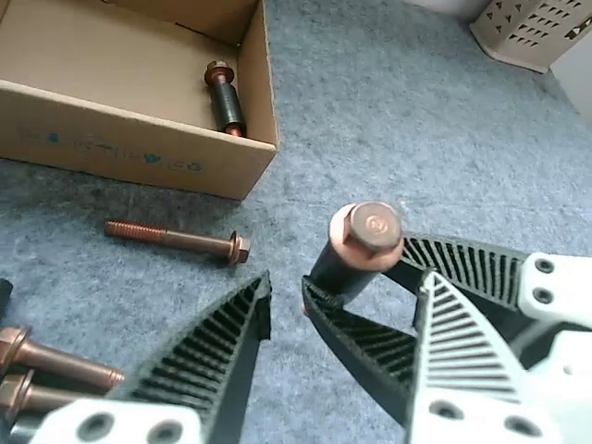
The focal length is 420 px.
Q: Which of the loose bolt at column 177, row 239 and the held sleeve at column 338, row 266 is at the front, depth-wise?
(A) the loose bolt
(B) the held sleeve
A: B
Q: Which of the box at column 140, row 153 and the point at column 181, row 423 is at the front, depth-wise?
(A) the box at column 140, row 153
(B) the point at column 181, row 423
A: B
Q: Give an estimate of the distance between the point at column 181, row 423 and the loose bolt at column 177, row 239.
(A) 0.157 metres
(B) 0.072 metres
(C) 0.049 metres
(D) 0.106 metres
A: A
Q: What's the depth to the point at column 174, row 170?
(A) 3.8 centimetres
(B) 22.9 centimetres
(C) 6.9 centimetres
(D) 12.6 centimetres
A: B
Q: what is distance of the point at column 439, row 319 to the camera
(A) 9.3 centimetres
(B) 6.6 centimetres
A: A
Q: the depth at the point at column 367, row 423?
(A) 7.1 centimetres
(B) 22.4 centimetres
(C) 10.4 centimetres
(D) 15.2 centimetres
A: B
